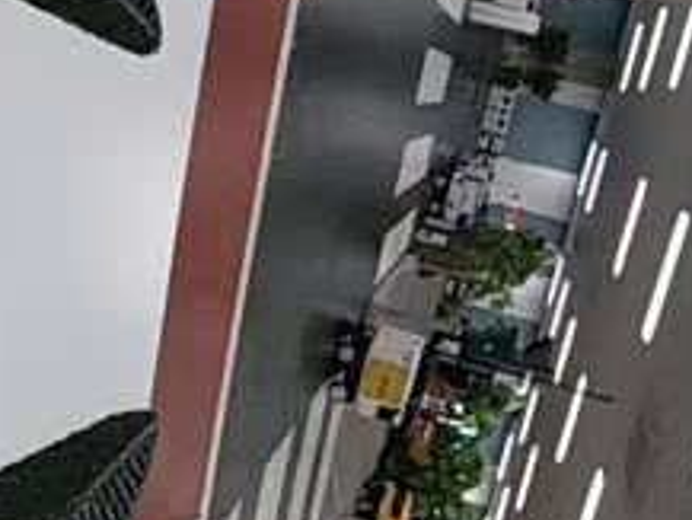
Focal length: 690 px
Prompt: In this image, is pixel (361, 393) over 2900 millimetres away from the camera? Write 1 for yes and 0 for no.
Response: 1

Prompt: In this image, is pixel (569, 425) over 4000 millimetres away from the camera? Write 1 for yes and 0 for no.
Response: 1

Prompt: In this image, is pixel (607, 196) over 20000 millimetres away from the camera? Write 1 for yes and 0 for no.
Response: 0

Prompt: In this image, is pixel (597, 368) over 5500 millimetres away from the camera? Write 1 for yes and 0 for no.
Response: 1

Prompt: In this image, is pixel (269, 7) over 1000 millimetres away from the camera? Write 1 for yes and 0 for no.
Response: 1

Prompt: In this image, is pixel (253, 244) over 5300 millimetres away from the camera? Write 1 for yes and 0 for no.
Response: 0

